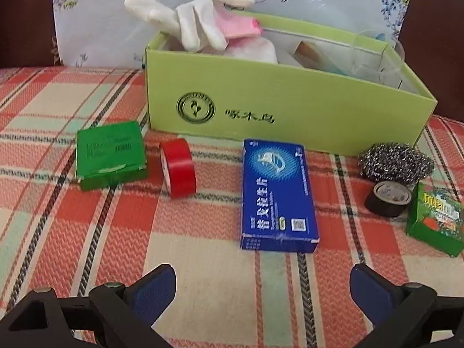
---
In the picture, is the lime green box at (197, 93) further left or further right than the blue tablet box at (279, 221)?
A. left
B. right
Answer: A.
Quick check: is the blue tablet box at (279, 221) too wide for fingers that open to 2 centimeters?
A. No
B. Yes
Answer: B.
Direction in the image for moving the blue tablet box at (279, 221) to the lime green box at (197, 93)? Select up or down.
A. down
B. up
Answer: B.
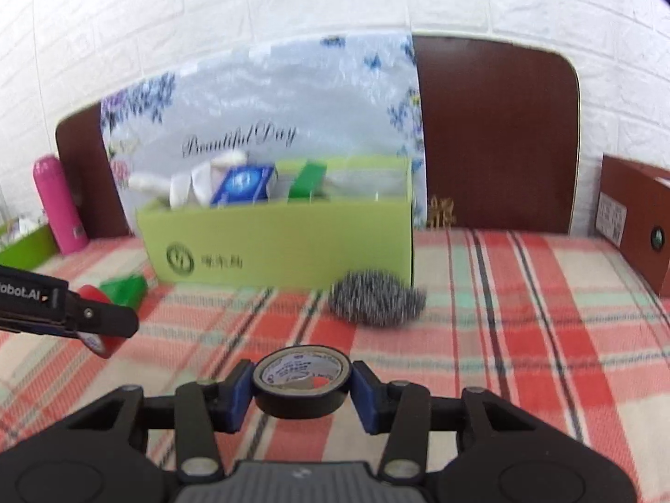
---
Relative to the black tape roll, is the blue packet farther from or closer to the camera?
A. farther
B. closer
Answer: A.
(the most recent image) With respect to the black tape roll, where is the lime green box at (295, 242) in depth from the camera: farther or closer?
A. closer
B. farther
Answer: B.
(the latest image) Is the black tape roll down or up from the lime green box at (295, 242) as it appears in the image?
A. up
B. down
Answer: B.
